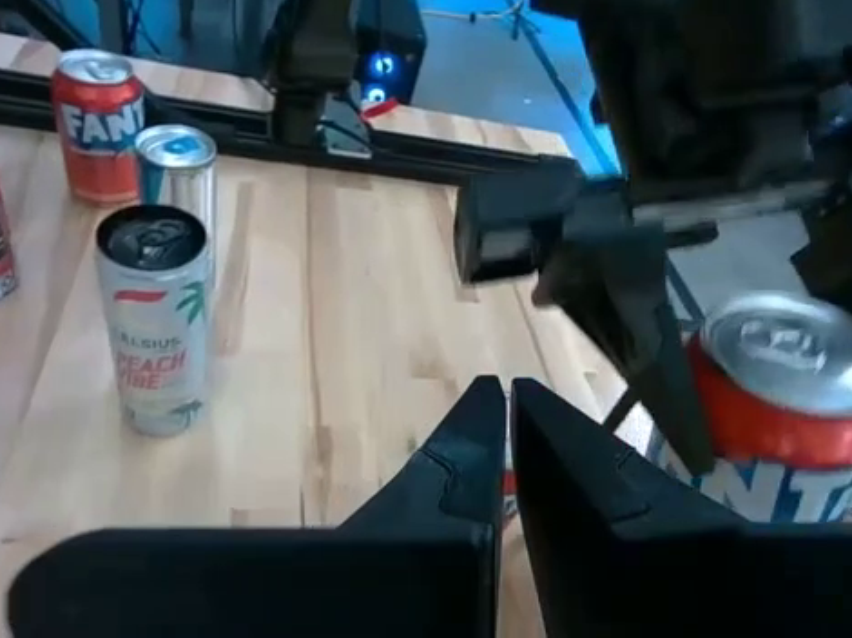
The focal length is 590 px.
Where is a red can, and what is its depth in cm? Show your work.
Location: (96, 91)
Edges: (94, 49), (103, 206)
Apparent size = sqrt((103 - 94)**2 + (206 - 49)**2) = 157 px
True size ~ 13.2 cm
Distance from the camera = focal length * true size / apparent size = 590 * 13.2 / 157 = 49.6 cm
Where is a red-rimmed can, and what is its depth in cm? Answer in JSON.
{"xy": [794, 367], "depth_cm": 17.0}
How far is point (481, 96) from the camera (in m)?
3.007
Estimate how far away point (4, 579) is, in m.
0.317
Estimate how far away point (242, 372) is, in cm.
45.4
